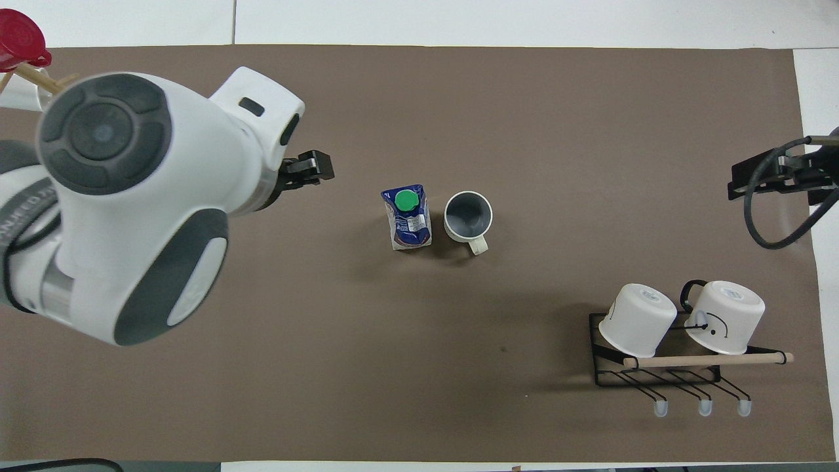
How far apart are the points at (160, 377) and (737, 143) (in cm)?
117.6
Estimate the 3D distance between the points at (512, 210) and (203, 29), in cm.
72.0
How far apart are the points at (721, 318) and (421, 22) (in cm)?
75.9
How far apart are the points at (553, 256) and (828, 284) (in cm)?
51.6
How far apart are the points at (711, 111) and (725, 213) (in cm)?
20.4
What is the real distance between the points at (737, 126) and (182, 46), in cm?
111.4
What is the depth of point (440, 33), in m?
0.904
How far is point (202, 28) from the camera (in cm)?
90.9
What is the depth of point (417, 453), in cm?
81.4
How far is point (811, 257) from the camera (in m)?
0.847
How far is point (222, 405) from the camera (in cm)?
81.3
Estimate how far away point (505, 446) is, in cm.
81.4
